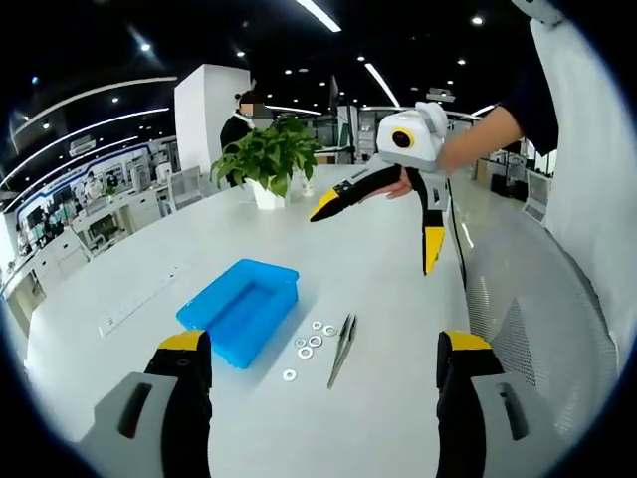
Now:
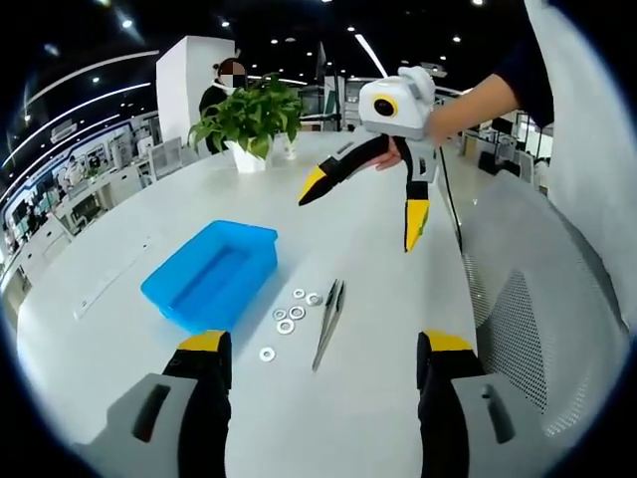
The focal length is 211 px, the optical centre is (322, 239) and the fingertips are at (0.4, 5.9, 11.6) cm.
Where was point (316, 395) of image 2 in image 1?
[332, 408]
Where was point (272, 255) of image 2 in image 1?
[293, 293]
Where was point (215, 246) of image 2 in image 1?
[242, 282]
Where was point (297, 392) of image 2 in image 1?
[314, 406]
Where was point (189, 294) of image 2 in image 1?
[219, 323]
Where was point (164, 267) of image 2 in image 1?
[197, 299]
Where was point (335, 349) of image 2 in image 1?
[350, 370]
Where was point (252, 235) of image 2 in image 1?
[275, 274]
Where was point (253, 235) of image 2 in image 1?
[276, 274]
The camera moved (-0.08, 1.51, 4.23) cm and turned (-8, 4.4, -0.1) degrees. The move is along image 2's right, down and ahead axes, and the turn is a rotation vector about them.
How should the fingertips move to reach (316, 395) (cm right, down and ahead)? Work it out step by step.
In image 1: (332, 408)
Lens distortion: too large to triangulate
Depth ≈ 14.9 cm
Right of the camera ≈ -0.6 cm
Down from the camera ≈ 13.9 cm
From the fingertips = (right, down, depth) - fingertips = (-0.6, 13.9, 14.9) - (0.4, 5.9, 11.6) = (-1.0, 8.0, 3.3) cm
Between the fingers? no
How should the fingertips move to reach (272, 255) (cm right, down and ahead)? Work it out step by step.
In image 1: (293, 293)
Lens distortion: small
Without the rotation = (293, 293) rotated by (8, -4.4, 0.1) degrees = (277, 263)
Shift in y = 263 - 255 = 8 px, too small to triangulate
Depth ≈ 27.4 cm
Right of the camera ≈ -6.7 cm
Down from the camera ≈ 2.1 cm
From the fingertips = (right, down, depth) - fingertips = (-6.7, 2.1, 27.4) - (0.4, 5.9, 11.6) = (-7.1, -3.8, 15.8) cm
Between the fingers? no
